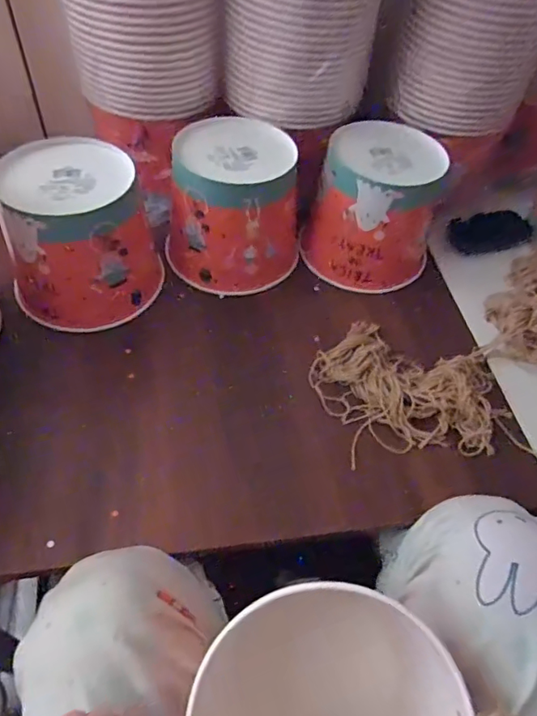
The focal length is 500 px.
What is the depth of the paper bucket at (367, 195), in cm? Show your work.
Edge pixels: (399, 123), (354, 292)
Physical size ≈ 20.8 cm
Size in the image = √((399 - 354)² + (292 - 123)²) = 175 px
Distance from the camera = focal length × physical size / size in the image = 500 × 20.8 / 175 = 59.4 cm
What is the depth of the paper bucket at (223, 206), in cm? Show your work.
Edge pixels: (231, 116), (231, 296)
Physical size ≈ 20.4 cm
Size in the image = 296 - 116 = 180 px
Distance from the camera = focal length × physical size / size in the image = 500 × 20.4 / 180 = 56.7 cm
